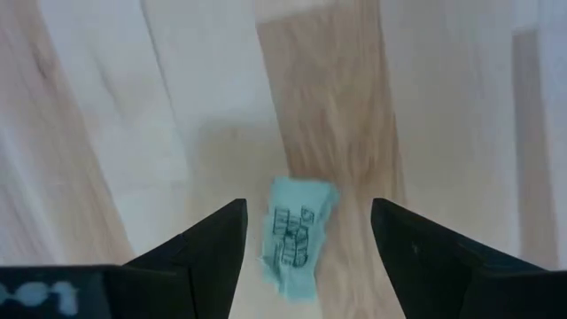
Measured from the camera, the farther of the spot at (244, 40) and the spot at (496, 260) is the spot at (244, 40).
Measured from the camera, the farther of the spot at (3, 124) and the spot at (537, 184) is the spot at (3, 124).
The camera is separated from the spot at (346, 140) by 0.126 m.
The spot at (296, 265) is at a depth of 0.133 m.
